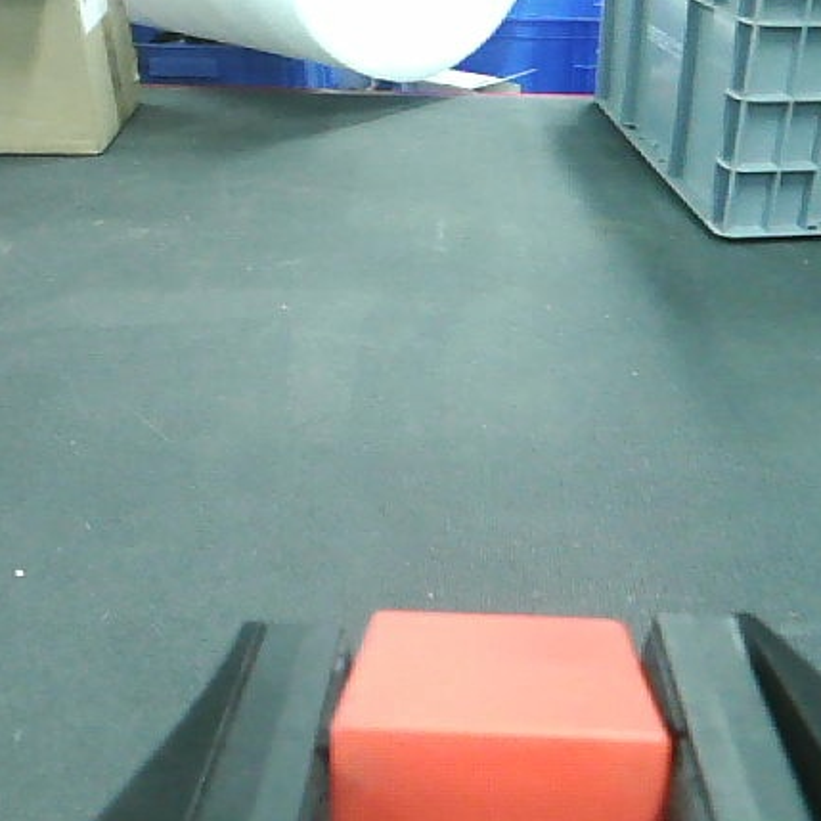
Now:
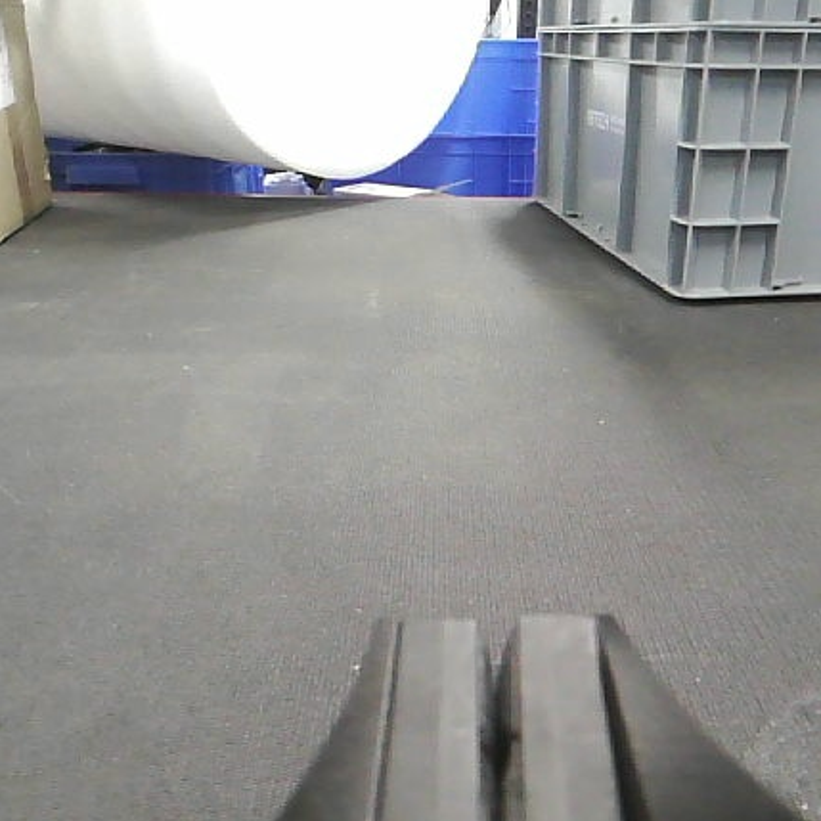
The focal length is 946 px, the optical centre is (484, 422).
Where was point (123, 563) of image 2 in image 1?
[254, 499]
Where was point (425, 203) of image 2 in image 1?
[491, 104]
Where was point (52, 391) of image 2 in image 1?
[176, 328]
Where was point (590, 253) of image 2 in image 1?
[643, 173]
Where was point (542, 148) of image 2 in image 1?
[605, 50]
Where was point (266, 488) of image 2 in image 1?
[358, 433]
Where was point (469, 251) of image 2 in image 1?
[530, 169]
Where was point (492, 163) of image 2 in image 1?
[557, 48]
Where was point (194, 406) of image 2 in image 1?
[293, 347]
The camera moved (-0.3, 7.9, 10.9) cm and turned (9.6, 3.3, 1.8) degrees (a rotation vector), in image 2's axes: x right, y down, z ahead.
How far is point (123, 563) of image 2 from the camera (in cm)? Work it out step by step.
In image 1: (254, 499)
Lens distortion: small
Corrected for the turn = (254, 499) rotated by (-9.6, -3.3, -1.8) degrees = (193, 673)
Parallax in y = 673 - 563 = 110 px
Pixels from centre = 673 - 422 = 251 px
Depth = (focal length * move down - pixels from centre * move ahead) / parallax = (946 * 7.9 - 251 * 10.9) / 110 = (7473.4 - 2735.9) / 110 = 4737.5 / 110 = 43.1 cm
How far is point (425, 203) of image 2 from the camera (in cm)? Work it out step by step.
In image 1: (491, 104)
Lens distortion: small
Corrected for the turn = (491, 104) rotated by (-9.6, -3.3, -1.8) degrees = (430, 273)
Parallax in y = 273 - 203 = 70 px
Pixels from centre = 273 - 422 = -149 px
Depth = (focal length * move down - pixels from centre * move ahead) / parallax = (946 * 7.9 - (-149) * 10.9) / 70 = (7473.4 - (-1624.1)) / 70 = 9097.5 / 70 = 130.0 cm
